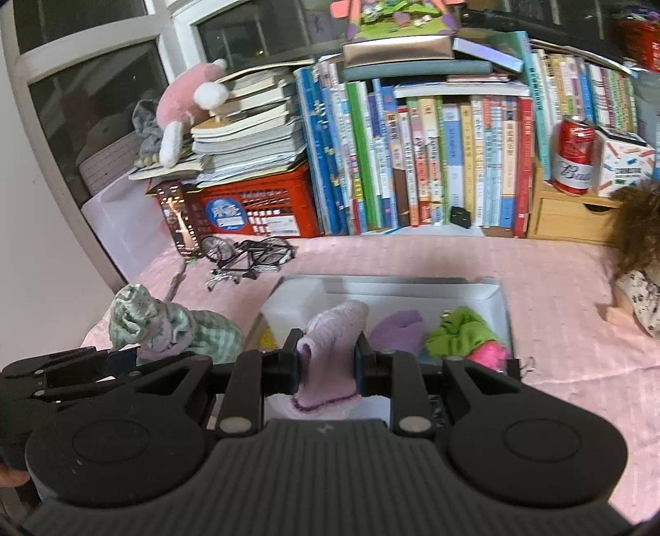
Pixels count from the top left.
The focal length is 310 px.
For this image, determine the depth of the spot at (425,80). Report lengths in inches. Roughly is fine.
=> 15
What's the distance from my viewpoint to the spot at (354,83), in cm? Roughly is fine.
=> 39
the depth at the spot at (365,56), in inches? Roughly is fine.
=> 15
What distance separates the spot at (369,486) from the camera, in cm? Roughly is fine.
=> 4
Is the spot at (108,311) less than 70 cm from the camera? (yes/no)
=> yes
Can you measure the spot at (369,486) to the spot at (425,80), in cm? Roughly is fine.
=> 48
